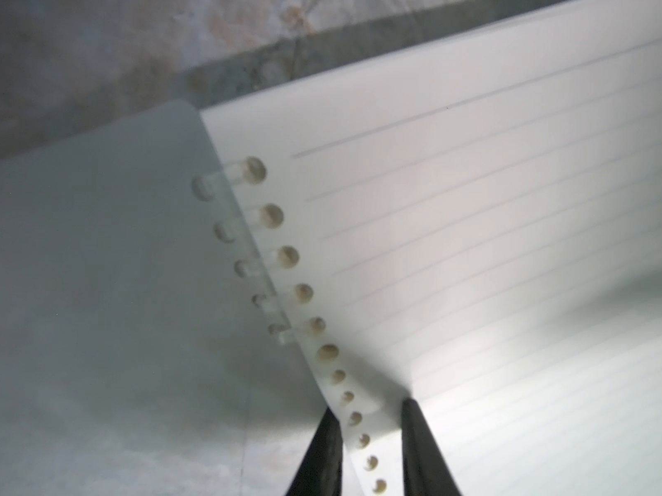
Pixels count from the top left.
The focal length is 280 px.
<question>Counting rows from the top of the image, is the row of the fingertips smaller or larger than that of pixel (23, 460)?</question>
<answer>Smaller.</answer>
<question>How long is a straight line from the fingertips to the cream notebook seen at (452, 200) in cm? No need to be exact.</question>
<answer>7 cm.</answer>
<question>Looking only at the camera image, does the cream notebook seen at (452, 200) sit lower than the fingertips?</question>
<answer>No.</answer>
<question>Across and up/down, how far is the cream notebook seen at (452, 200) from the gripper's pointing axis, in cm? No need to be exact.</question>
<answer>2 cm right, then 6 cm up.</answer>
